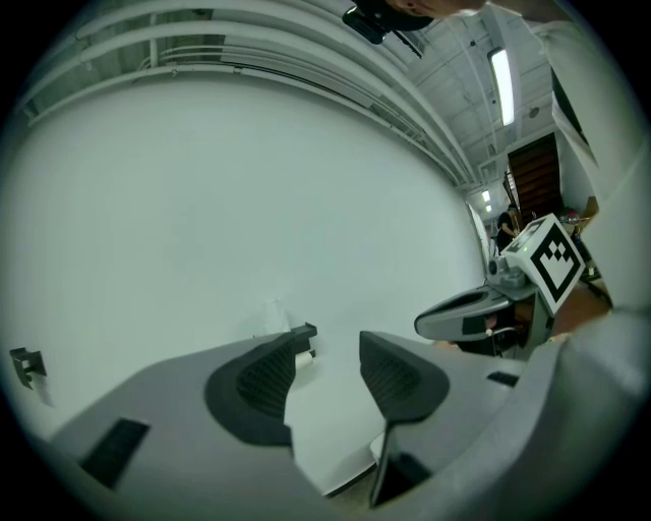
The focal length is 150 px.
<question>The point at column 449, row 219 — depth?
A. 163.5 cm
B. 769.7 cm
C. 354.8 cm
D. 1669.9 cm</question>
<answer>A.</answer>
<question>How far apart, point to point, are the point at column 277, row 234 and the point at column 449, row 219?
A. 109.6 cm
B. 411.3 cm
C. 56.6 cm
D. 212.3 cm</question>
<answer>D.</answer>
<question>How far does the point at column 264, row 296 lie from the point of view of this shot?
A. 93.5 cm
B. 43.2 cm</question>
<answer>B.</answer>
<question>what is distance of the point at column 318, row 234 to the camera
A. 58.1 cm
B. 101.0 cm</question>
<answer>A.</answer>
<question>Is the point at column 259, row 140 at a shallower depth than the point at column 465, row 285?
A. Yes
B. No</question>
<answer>A.</answer>
